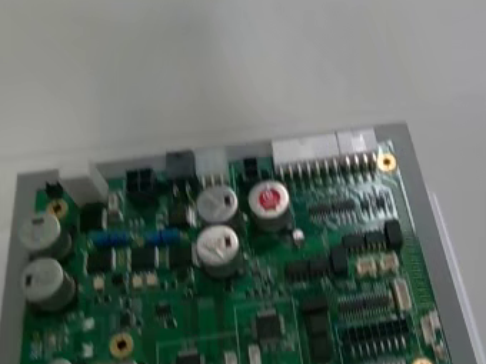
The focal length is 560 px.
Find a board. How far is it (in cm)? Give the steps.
Location: (333, 323)
Opposite edges: (21, 351), (428, 279)
Size in the image = √((428 - 21)² + (351 - 279)²) = 413 px
True size ≈ 17.1 cm
Depth = focal length · true size / size in the image = 560 · 17.1 / 413 = 23.2 cm
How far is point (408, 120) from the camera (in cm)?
47.9
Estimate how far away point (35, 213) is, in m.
0.259
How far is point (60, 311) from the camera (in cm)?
23.6
